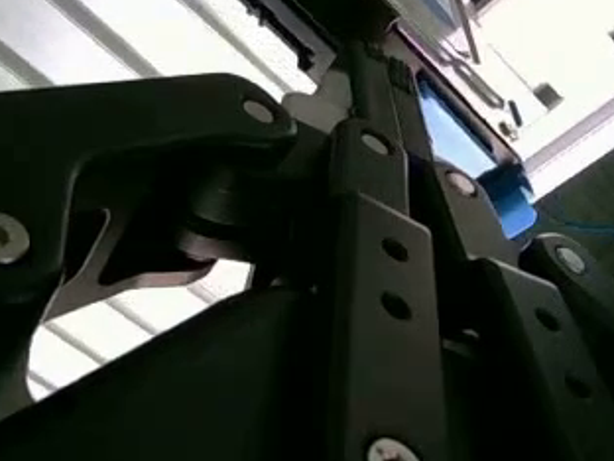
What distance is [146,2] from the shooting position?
0.317m

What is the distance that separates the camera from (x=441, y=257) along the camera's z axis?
0.111 metres

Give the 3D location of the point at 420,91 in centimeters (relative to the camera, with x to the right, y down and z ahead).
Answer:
(2.4, -2.9, 16.1)

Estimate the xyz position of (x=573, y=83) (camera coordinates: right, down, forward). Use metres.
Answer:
(0.116, -0.064, 0.333)

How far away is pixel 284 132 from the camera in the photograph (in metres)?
0.112

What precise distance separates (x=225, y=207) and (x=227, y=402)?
0.039 m

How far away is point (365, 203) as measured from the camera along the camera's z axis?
0.324 feet

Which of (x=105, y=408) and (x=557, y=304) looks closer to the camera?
(x=105, y=408)

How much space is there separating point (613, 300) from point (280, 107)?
0.056 metres

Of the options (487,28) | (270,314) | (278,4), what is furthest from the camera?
(487,28)

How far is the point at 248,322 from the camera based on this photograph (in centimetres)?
8.5

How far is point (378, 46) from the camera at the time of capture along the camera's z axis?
15.6 cm

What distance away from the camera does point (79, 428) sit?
0.218 feet

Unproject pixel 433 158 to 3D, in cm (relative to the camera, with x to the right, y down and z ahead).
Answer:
(2.1, -1.2, 13.1)

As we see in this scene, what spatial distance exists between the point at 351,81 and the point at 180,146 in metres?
0.055

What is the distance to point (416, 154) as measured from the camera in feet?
0.423

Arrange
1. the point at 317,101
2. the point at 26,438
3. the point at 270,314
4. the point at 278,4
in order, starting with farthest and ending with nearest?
the point at 278,4 > the point at 317,101 > the point at 270,314 > the point at 26,438

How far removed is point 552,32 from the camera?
319 millimetres

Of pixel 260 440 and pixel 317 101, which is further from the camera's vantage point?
pixel 317 101

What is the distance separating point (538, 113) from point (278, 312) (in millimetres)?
283

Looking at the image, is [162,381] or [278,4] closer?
[162,381]

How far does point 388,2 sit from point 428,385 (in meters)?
0.102

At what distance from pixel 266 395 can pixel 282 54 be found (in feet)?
0.880
